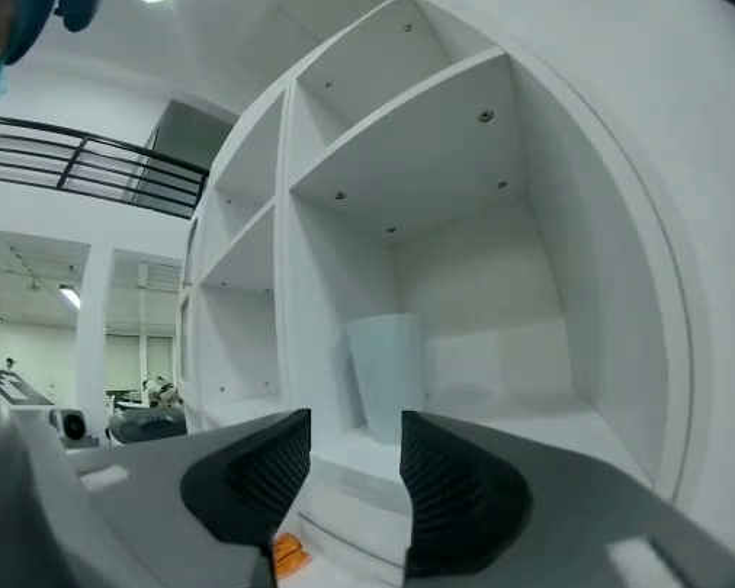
Query: camera to point (262, 475) distance pls
(in cm)
Result: 5.5 centimetres
Query: camera to the cup at (388, 363) distance pls
(in cm)
Result: 19.2 centimetres
Query: camera to point (436, 282) distance pls
(in cm)
Result: 36.4 centimetres
